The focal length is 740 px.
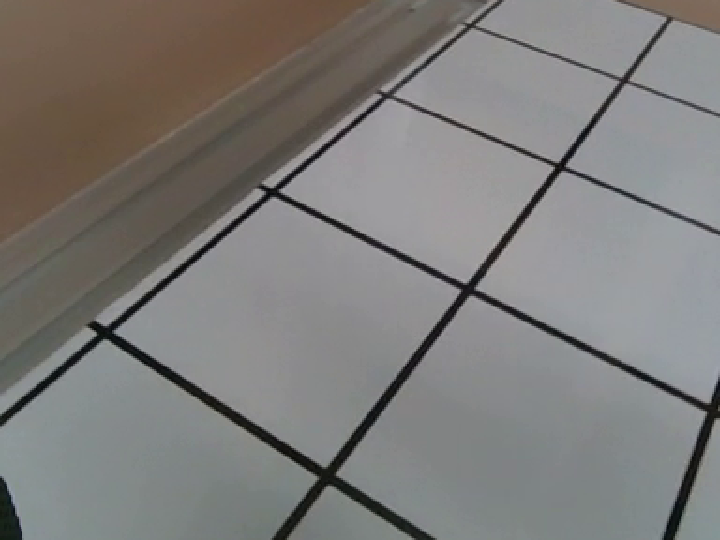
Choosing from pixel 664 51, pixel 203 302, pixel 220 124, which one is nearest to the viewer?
pixel 203 302

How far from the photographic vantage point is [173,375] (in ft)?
0.86

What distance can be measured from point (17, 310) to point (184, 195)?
0.09m

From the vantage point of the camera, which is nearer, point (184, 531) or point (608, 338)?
point (184, 531)

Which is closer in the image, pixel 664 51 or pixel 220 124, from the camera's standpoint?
pixel 220 124

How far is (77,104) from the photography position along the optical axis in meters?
0.35

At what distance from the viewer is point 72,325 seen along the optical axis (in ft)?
0.90

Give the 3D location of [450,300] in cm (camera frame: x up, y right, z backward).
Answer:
(-1.2, 3.6, -29.7)

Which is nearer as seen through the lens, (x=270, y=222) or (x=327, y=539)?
(x=327, y=539)

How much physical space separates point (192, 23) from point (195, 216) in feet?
0.45

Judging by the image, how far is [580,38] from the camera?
17.98 inches

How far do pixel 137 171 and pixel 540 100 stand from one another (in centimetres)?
21.7

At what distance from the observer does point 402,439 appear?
25.1 centimetres

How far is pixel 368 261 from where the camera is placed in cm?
30.9

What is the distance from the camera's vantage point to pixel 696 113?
1.327 feet

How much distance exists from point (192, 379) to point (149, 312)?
0.120 feet

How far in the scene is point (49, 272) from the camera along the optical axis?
0.963 feet

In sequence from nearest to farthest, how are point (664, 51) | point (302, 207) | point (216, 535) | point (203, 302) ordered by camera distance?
point (216, 535) < point (203, 302) < point (302, 207) < point (664, 51)

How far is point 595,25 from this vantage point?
0.47 meters

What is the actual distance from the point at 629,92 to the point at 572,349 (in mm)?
200

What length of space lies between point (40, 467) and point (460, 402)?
14.0cm

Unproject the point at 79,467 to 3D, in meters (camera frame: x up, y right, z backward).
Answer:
(-0.062, -0.089, -0.237)

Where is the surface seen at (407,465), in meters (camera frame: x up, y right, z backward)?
(-0.064, 0.016, -0.245)
